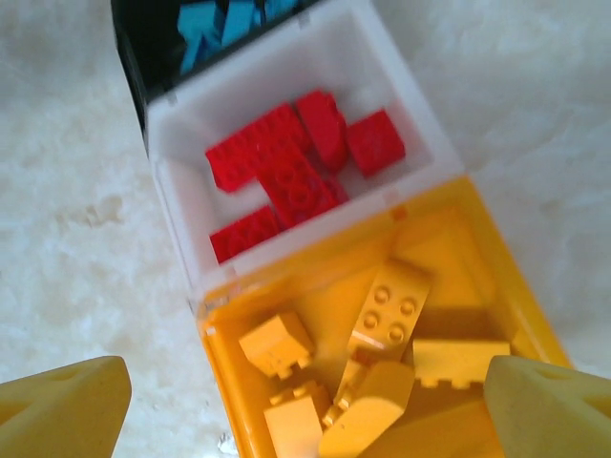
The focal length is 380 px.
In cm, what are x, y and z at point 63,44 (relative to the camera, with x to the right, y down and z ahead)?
(-24.8, -19.3, 38.0)

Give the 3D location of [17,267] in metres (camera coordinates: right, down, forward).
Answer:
(-0.269, 0.032, 0.347)

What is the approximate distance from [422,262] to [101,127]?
0.307 metres

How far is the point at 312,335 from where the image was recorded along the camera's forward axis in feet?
0.821

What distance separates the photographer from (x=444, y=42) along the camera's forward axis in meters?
0.262

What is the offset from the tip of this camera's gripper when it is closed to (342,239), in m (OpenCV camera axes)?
(0.017, -0.032, 0.086)

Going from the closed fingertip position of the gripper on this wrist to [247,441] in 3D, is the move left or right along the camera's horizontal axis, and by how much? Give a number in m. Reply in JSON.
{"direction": "left", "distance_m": 0.034}

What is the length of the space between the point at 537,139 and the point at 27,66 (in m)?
0.481

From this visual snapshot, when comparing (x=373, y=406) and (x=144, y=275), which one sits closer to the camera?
(x=373, y=406)

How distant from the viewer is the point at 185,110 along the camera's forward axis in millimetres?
225

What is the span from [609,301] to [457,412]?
0.347 feet

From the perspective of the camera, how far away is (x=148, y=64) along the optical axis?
293mm

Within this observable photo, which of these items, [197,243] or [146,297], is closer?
[197,243]

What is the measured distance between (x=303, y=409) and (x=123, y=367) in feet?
0.480

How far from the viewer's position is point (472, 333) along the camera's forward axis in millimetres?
224

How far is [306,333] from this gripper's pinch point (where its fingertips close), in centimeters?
16.0

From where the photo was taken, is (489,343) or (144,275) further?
(144,275)

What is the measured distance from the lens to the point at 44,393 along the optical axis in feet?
0.231

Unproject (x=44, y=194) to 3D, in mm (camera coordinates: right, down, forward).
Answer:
(-248, -37, 352)

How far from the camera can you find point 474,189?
16.5 cm

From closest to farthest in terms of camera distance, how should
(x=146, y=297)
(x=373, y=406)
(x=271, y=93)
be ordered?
(x=373, y=406)
(x=271, y=93)
(x=146, y=297)

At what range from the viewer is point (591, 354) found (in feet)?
0.678

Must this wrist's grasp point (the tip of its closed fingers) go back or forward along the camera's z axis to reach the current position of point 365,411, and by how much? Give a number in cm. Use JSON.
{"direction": "forward", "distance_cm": 8.5}

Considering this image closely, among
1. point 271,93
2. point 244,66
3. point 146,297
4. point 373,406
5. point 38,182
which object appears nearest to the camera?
point 373,406

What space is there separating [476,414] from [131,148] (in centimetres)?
33.1

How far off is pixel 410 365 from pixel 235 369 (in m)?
0.104

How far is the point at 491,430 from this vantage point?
0.212 meters
